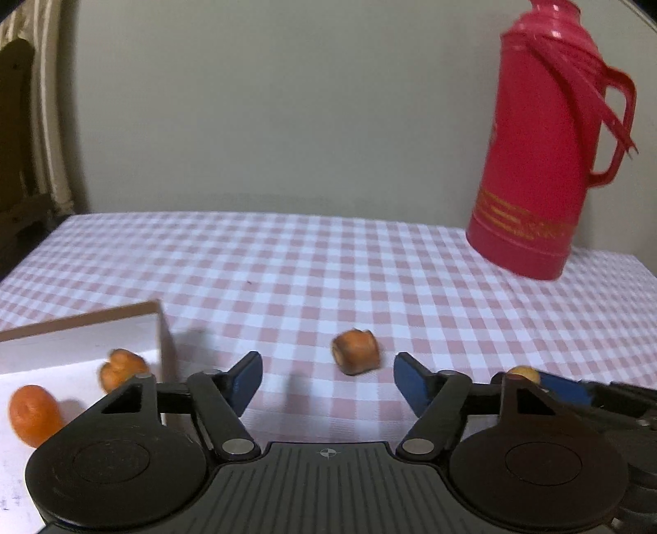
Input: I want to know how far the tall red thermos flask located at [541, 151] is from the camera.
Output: 24 centimetres.
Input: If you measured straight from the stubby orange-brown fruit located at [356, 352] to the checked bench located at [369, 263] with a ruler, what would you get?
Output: 15 centimetres.
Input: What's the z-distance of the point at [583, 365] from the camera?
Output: 20 centimetres.
